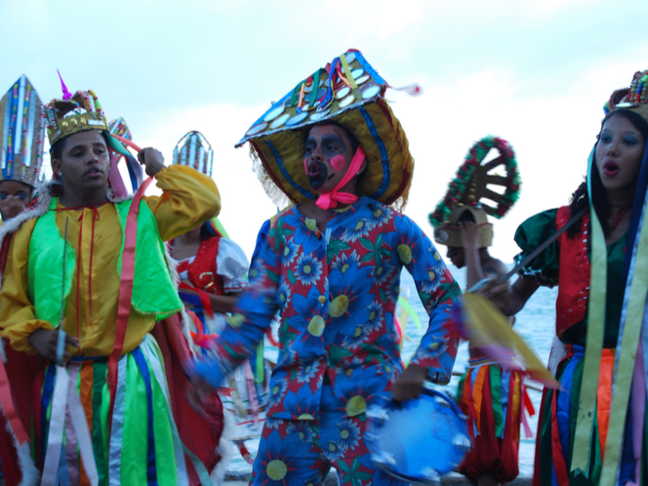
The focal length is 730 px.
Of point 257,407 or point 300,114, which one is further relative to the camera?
point 257,407

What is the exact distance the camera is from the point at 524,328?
28892mm

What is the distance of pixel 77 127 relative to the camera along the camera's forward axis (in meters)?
3.53

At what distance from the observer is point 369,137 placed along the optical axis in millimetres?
2992

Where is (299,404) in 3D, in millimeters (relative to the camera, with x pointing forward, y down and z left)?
(2608, 574, 89)

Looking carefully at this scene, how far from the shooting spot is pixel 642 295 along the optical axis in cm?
240

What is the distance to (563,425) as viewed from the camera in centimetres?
251

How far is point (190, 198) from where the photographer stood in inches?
135

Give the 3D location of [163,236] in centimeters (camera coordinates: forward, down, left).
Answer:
(352, -3, 77)

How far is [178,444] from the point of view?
130 inches

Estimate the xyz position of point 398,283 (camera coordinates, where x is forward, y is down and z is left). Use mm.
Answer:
(2795, 154, -284)

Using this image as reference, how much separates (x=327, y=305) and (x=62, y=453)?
1.41 m

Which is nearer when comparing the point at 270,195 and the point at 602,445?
the point at 602,445

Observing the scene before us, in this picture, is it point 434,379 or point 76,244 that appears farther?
point 76,244

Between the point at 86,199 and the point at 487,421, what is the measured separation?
8.65ft

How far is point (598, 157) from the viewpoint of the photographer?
8.72 feet

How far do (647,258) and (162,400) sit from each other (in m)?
2.08

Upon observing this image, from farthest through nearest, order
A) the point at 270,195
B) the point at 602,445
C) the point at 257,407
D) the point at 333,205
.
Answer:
the point at 257,407 > the point at 270,195 > the point at 333,205 > the point at 602,445

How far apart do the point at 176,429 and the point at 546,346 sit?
60.7 feet

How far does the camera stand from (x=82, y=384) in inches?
125

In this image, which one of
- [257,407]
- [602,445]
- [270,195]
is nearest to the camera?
[602,445]

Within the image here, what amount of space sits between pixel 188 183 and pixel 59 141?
0.69 m

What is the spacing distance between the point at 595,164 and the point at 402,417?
1.18 metres
